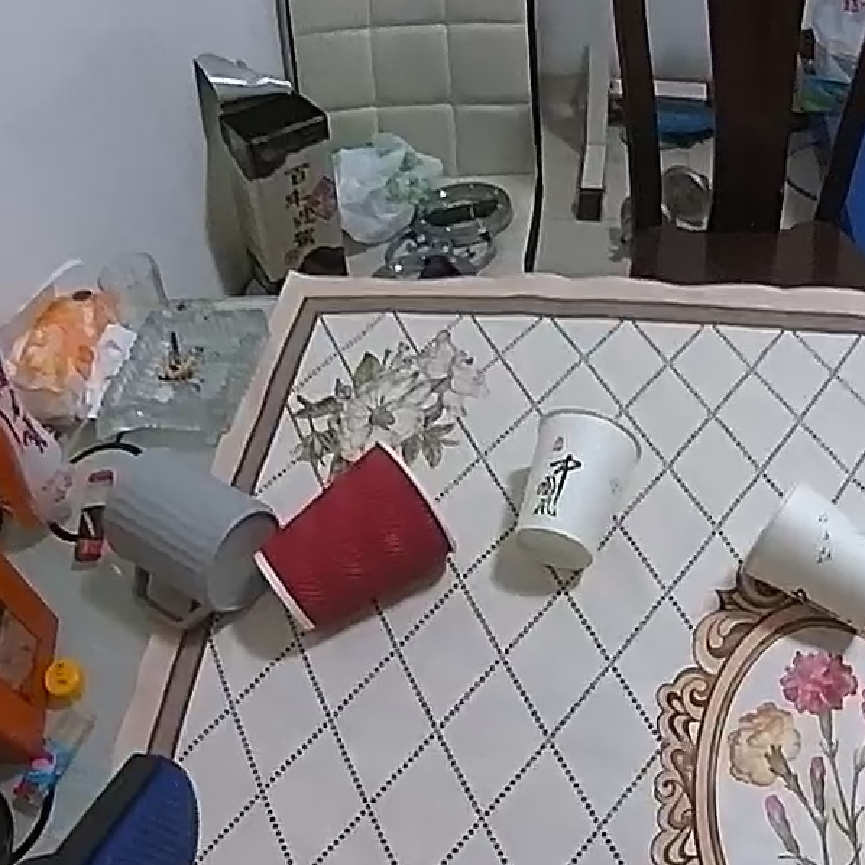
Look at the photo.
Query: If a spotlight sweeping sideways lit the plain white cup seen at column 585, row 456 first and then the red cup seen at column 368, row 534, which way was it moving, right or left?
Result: left
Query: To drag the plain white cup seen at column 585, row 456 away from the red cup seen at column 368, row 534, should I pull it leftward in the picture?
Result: no
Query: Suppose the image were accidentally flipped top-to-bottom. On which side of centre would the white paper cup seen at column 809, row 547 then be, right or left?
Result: right
